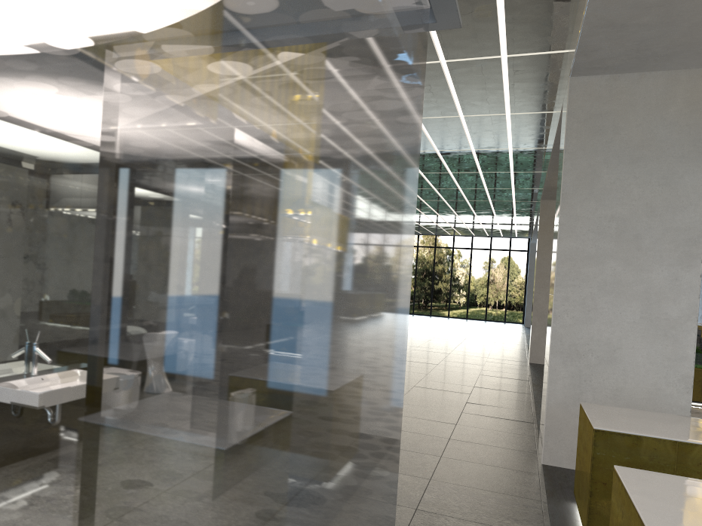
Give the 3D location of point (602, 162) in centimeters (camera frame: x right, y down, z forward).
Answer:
(326, -134, 980)

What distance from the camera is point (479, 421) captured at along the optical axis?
1232 cm

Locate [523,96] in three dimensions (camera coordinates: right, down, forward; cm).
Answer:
(302, -301, 1291)

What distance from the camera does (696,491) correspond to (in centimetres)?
488

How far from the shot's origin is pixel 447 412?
505 inches

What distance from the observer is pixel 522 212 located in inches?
1278

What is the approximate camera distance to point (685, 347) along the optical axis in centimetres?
951

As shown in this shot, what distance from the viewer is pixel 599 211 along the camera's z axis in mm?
9780

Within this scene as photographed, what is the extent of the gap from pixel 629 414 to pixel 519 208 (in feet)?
77.5

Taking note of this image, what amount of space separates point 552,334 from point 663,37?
3.87 m

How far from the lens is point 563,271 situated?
388 inches

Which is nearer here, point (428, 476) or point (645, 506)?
point (645, 506)

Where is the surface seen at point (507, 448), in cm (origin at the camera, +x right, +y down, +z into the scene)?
(227, 280, 1052)

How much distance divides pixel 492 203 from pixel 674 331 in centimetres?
2040

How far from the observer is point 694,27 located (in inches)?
322

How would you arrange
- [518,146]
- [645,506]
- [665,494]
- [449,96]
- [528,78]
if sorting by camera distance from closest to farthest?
[645,506] → [665,494] → [528,78] → [449,96] → [518,146]

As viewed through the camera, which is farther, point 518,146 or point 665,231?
point 518,146

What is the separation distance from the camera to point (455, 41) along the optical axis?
9963 mm

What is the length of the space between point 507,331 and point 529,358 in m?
16.1

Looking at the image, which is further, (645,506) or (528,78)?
(528,78)

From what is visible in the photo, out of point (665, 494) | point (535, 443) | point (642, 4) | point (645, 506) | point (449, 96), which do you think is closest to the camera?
point (645, 506)

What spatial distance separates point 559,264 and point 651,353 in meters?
1.56

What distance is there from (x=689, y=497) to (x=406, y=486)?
145 inches
